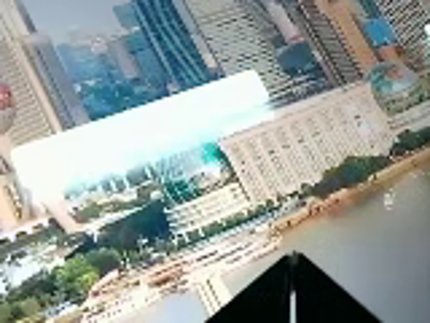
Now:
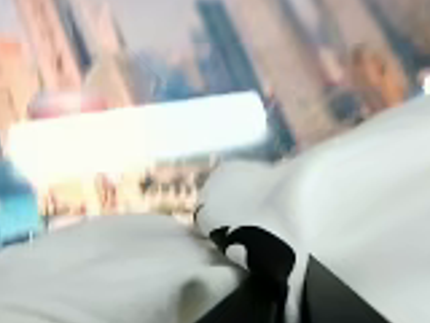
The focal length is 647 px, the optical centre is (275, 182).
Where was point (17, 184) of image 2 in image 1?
out of view
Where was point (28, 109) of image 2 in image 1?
out of view
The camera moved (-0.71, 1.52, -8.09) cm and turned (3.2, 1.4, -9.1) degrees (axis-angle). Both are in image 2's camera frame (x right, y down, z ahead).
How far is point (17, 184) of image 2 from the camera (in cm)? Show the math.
Match in image 1: out of view, so can't triangulate
Estimated depth ≈ 57.2 cm
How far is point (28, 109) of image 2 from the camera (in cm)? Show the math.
Match in image 1: out of view, so can't triangulate
Estimated depth ≈ 60.3 cm
